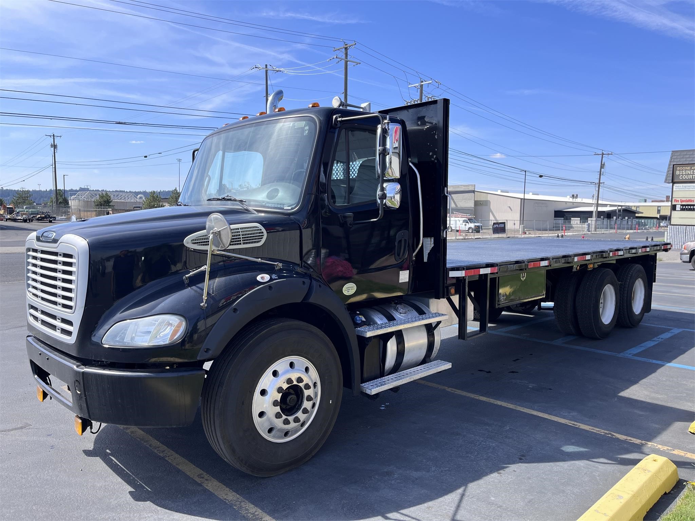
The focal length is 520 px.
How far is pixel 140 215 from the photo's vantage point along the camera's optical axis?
4.04 m

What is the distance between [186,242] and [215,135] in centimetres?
178

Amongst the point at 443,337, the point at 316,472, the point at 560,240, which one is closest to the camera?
the point at 316,472

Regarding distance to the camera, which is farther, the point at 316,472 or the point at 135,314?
the point at 316,472

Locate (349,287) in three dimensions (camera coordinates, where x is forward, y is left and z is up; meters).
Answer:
(4.39, -0.02, -0.22)

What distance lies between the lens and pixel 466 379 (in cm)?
625

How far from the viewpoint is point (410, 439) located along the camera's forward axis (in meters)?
4.44

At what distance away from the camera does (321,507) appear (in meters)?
3.33

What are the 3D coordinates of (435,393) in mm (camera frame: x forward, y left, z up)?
(5688, -951, -1447)

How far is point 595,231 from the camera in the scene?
66.8m

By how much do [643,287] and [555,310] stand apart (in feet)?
8.00

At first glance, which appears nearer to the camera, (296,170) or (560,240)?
(296,170)

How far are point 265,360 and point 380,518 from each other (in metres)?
1.23

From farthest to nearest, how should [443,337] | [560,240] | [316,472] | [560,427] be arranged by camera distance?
[560,240], [443,337], [560,427], [316,472]

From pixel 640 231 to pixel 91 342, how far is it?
3382 inches

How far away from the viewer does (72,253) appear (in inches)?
133

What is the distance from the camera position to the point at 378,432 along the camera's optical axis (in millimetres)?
4574

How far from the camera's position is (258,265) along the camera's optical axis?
146 inches

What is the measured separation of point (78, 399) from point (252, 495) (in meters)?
1.27

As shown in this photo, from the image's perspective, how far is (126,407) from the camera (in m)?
3.18

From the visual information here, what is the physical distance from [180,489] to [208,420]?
0.58 metres

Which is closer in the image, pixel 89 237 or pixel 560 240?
pixel 89 237

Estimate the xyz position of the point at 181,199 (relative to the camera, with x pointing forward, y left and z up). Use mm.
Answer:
(4957, 1572, 572)
